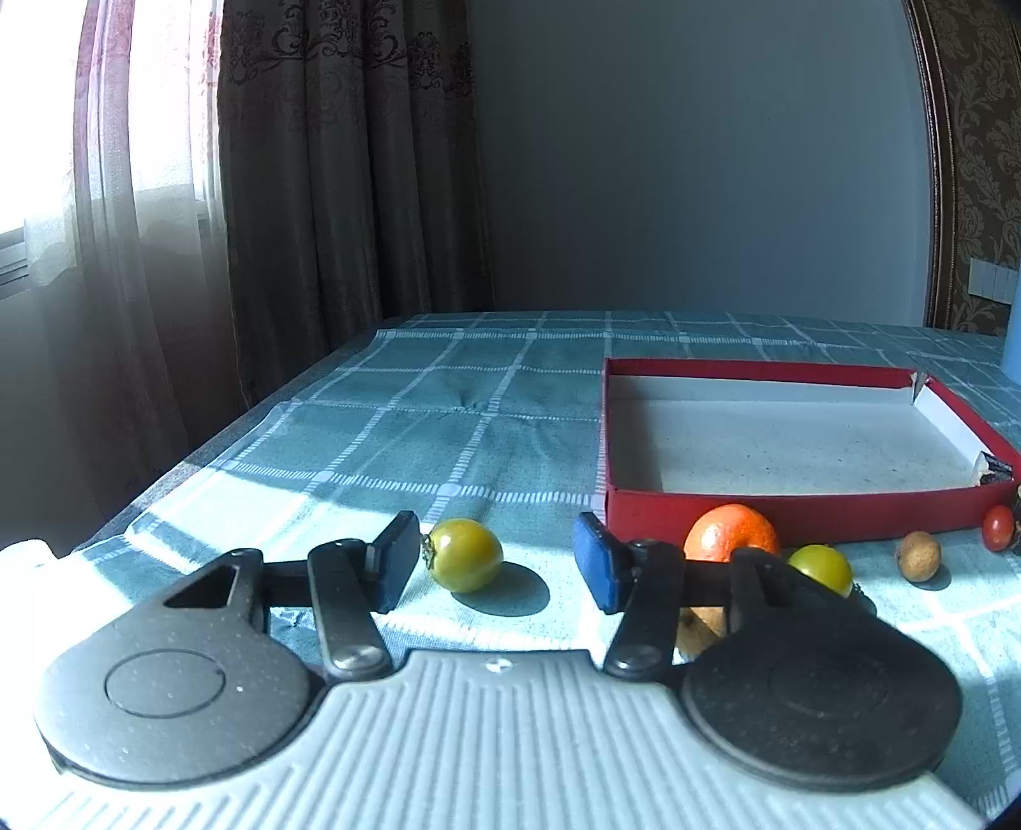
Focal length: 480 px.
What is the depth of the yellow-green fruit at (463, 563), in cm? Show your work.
Actual size ≈ 3.3 cm
Edge pixels: (463, 518), (463, 592)
Apparent size = 592 − 518 = 74 px
Distance from the camera = focal length × actual size ÷ apparent size = 480 × 3.3 ÷ 74 = 21.4 cm
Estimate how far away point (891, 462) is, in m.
0.257
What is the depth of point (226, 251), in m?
0.626
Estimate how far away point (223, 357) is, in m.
0.696
